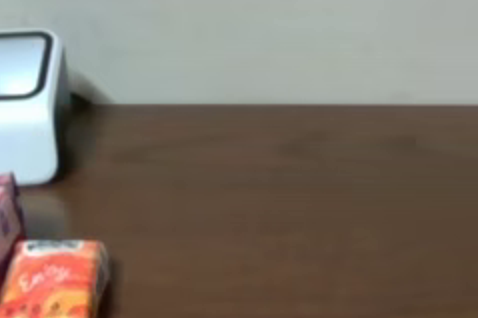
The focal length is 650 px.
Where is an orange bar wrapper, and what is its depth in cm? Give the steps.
Location: (57, 277)
Endpoints: (1, 299), (99, 299)
Span in pixels = 99 - 1 = 98 px
True span: about 5.1 cm
Depth = focal length * true span / span in pixels = 650 * 5.1 / 98 = 33.8 cm
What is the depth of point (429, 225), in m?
0.43
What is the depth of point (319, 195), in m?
0.47
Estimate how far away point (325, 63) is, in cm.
58.3
